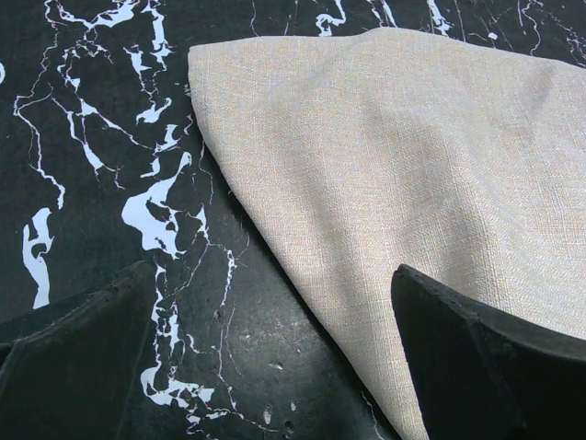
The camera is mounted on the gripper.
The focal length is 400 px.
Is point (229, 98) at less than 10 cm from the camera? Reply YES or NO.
NO
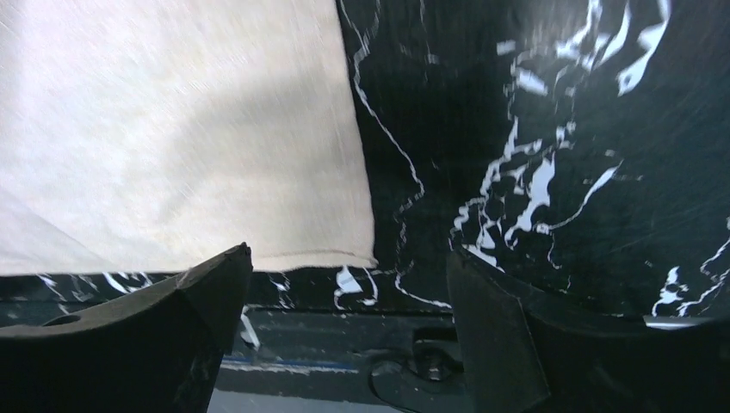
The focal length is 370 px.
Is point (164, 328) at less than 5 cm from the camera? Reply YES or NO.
NO
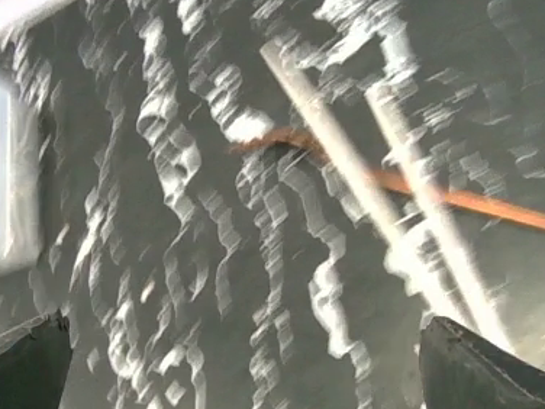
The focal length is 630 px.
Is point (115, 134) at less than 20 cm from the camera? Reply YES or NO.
NO
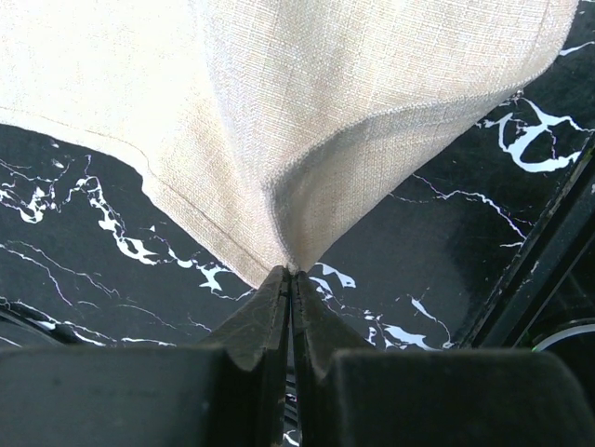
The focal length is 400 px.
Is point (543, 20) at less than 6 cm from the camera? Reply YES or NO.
NO
